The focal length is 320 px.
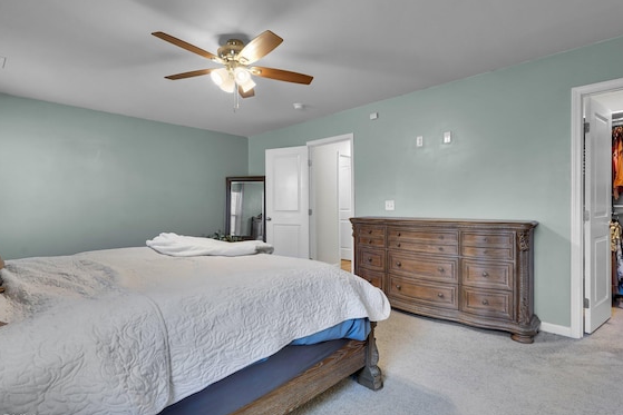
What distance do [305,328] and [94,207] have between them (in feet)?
11.9

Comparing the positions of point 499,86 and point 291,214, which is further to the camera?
point 291,214

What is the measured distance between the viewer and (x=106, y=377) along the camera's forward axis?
98cm

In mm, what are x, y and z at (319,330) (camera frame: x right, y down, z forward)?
(38, 622, 1624)

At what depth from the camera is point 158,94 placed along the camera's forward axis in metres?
3.42

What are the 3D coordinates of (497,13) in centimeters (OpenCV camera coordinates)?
(119, -124, 206)

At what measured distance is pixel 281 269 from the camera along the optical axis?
1750 millimetres

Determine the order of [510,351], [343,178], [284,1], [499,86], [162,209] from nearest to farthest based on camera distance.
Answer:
[284,1]
[510,351]
[499,86]
[162,209]
[343,178]

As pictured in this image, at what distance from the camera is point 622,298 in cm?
375

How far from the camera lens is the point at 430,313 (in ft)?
9.88

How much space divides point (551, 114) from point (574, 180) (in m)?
0.59

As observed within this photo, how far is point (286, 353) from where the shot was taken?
5.08ft

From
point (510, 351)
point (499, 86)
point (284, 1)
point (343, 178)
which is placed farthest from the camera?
point (343, 178)

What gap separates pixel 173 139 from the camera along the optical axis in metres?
4.68

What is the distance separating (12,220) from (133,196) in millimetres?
1230

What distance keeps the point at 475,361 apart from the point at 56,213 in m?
4.46

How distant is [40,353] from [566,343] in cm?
330

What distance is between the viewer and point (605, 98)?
314 cm

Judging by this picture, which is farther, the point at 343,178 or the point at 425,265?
the point at 343,178

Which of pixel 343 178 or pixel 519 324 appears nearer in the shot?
pixel 519 324

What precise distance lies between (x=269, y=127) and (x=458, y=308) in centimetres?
366

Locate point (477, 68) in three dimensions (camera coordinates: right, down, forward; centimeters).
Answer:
(151, -127, 293)

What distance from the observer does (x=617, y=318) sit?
122 inches
